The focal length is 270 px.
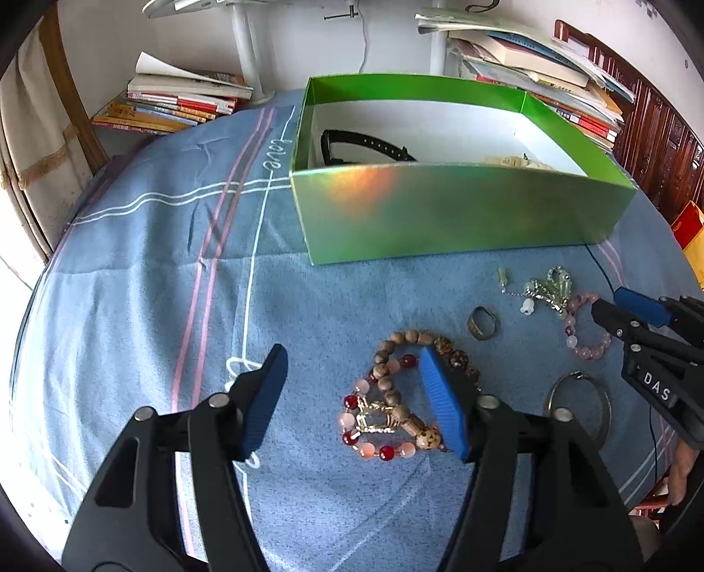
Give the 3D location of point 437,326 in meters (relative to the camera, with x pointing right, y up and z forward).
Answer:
(0.050, -0.027, 0.153)

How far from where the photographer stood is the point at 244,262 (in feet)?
0.61

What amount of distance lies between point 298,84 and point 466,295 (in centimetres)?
53.7

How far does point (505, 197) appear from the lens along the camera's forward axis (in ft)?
0.45

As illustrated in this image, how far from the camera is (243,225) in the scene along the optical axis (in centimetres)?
20.8

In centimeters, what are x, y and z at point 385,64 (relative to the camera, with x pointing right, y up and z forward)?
(7.0, 44.3, 42.5)

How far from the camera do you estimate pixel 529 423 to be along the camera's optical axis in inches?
2.44

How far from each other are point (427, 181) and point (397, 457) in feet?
0.46

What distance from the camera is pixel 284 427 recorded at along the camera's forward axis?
124 mm

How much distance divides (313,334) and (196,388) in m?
0.08

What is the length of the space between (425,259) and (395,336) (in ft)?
0.20

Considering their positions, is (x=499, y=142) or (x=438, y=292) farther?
(x=499, y=142)

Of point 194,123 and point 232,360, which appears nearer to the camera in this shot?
point 232,360

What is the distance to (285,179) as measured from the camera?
24.0 cm

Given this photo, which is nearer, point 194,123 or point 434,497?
point 434,497

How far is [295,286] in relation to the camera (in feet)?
0.56

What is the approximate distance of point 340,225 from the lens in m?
0.15

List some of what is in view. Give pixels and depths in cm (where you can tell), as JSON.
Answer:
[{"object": "wooden bead bracelet", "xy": [394, 343]}, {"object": "red-and-pink bead bracelet", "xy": [374, 449]}, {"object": "silver bangle", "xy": [579, 405]}, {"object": "black strap", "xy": [367, 142], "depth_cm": 22.6}, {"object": "green box", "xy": [462, 211], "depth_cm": 14.5}]
